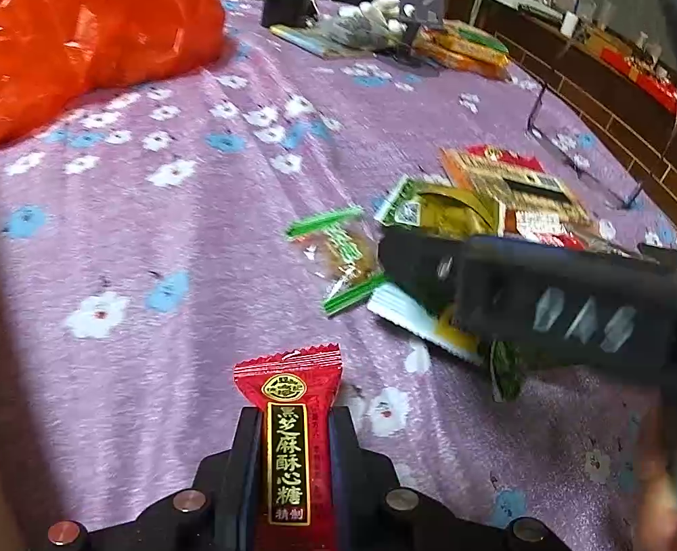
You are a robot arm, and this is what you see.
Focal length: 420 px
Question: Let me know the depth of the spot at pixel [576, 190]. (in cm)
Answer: It's about 33.2 centimeters away.

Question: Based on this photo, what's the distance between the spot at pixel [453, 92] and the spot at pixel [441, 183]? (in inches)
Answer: Around 7.9 inches.

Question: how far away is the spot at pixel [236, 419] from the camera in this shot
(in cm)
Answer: The spot at pixel [236, 419] sits about 13.4 centimeters away.

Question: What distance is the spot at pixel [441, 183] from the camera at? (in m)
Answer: Close to 0.273 meters.

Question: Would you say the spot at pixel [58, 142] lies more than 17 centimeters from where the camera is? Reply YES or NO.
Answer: YES.

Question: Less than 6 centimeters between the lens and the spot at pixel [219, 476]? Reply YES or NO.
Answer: NO.

